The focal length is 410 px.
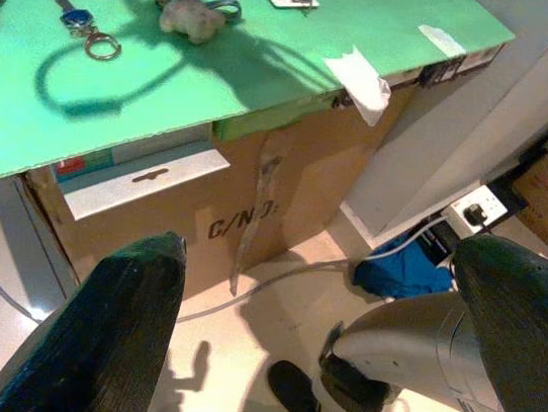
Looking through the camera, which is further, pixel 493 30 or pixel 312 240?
pixel 312 240

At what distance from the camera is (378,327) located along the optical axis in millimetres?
388

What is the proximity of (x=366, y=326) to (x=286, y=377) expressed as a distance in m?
0.423

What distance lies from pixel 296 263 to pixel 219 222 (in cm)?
34.3

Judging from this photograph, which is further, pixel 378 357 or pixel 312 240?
pixel 312 240

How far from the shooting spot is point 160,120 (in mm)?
261

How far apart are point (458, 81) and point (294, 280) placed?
500 mm

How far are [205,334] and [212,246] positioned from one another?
0.715 ft

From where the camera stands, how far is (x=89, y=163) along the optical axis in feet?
0.915

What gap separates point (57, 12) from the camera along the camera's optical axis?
0.958ft

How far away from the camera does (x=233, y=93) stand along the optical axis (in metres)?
0.294

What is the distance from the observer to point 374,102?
0.341m

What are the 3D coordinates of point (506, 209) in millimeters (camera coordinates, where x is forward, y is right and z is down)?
(942, 552, 8)

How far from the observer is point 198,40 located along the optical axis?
0.309 meters

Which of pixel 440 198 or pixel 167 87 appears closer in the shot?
pixel 167 87

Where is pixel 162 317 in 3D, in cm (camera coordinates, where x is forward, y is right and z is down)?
(8.3, -2.3, 2.3)

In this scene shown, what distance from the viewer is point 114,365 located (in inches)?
2.49

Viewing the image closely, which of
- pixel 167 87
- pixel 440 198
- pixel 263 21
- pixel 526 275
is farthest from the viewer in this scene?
pixel 440 198

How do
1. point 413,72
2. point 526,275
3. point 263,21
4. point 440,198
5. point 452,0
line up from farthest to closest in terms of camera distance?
1. point 440,198
2. point 452,0
3. point 413,72
4. point 263,21
5. point 526,275

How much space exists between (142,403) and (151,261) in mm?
26

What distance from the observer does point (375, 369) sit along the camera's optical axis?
41.0 centimetres

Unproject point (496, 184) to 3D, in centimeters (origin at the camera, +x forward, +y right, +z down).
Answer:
(99.5, 56.0, -5.3)

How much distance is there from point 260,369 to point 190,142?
1.915ft
